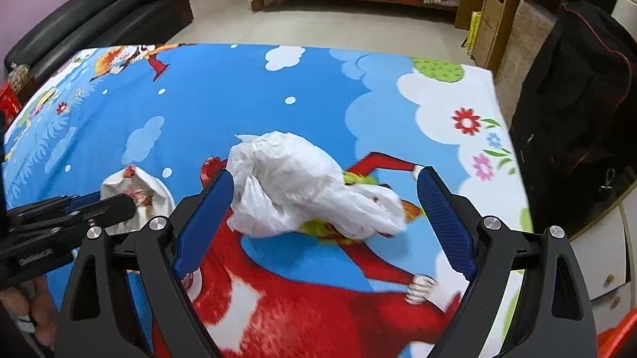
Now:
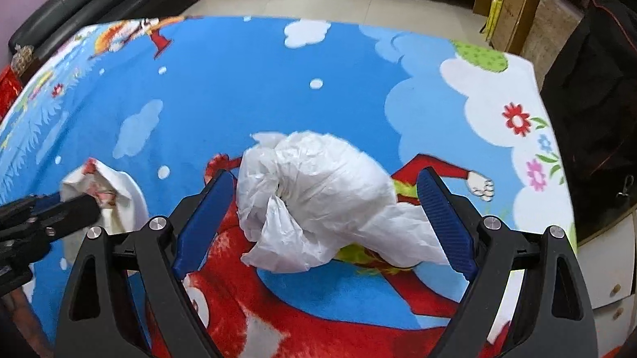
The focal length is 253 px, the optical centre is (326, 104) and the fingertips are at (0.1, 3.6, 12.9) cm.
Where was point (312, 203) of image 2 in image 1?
[277, 179]
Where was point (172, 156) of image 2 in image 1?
[172, 160]
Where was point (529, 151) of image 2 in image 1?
[477, 147]
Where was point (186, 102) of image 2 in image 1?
[183, 117]
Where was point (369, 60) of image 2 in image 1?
[336, 78]
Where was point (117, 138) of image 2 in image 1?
[125, 147]
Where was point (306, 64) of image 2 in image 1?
[283, 84]
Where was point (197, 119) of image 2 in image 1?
[193, 130]
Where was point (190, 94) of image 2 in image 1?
[187, 111]
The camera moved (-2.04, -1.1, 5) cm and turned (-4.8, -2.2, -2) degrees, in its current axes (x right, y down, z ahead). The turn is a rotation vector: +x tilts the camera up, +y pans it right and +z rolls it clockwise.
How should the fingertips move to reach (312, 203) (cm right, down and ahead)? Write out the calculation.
In image 1: (277, 179)
Lens distortion: small
Corrected for the turn = (277, 179) rotated by (4.8, 2.2, 2) degrees = (286, 155)
Parallax in y = 155 - 203 = -48 px
Pixels from centre = 155 - 104 = 51 px
Depth = (focal length * move down - pixels from centre * move ahead) / parallax = (253 * (-1.1) - 51 * 5) / (-48) = (-278.3 - 255) / (-48) = -533.3 / (-48) = 11.1 cm
Right of the camera ~ -0.7 cm
Down from the camera ~ 4.6 cm
Offset = (right, down, depth) - fingertips = (-0.7, 4.6, 11.1) - (0.1, 3.6, 12.9) = (-0.8, 1.0, -1.8) cm
Is that point where the fingertips would close? yes
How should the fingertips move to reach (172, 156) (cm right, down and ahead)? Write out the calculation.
In image 1: (172, 160)
Lens distortion: too large to triangulate
Depth by eye ~ 18.5 cm
Right of the camera ~ -13.3 cm
Down from the camera ~ 4.4 cm
Offset = (right, down, depth) - fingertips = (-13.3, 4.4, 18.5) - (0.1, 3.6, 12.9) = (-13.4, 0.8, 5.6) cm
Is that point where the fingertips would close? no
